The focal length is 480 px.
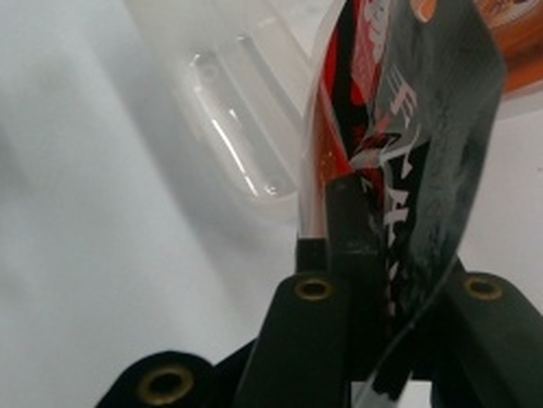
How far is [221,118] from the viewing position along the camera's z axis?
29.0 centimetres

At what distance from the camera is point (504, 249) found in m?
0.250

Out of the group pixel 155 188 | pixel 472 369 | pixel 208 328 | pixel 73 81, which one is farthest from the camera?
pixel 73 81

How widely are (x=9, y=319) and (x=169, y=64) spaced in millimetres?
167

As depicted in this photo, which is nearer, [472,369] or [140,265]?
[472,369]

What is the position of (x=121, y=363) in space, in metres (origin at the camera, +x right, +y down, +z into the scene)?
(-0.073, 0.078, 0.246)

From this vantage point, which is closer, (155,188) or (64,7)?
(155,188)

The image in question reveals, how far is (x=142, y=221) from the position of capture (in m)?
0.271

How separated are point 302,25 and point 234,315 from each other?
191 millimetres

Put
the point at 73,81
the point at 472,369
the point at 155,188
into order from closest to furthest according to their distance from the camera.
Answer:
1. the point at 472,369
2. the point at 155,188
3. the point at 73,81

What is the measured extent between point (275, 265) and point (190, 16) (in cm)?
15.1

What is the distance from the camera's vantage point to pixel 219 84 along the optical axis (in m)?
0.298

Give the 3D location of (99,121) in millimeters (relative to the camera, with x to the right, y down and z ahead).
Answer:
(-102, -50, 295)

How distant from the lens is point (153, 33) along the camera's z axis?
0.868ft

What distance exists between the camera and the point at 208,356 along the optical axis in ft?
0.800

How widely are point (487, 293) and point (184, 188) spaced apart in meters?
0.223

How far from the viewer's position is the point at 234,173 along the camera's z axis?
0.910 ft

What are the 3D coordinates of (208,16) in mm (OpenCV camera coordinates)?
(-37, -111, 283)

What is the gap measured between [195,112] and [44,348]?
14.9cm

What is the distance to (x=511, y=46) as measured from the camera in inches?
6.99

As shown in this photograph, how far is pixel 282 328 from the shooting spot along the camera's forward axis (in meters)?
0.065

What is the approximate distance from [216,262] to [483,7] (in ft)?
0.597

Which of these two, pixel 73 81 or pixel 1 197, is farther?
pixel 73 81
